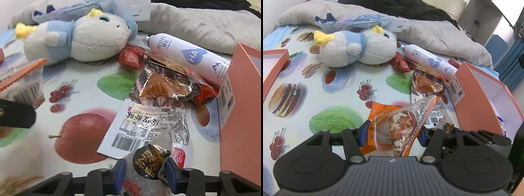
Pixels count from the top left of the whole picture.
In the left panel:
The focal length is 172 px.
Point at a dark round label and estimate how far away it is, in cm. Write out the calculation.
Pixel: (149, 163)
Edge pixels: (142, 176), (156, 144)
Apparent size = √((156 − 142)² + (176 − 144)²) = 35 px
Actual size ≈ 3.0 cm
Distance from the camera = focal length × actual size / apparent size = 172 × 3.0 / 35 = 14.7 cm
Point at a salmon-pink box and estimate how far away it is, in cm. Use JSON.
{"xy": [255, 126], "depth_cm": 14.0}
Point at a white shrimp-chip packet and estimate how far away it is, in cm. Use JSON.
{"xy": [141, 126], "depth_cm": 24.0}
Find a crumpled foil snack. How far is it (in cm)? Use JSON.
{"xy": [162, 86], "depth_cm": 26.6}
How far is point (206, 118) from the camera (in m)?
0.268
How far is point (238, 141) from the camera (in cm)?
17.3
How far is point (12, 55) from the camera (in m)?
0.360
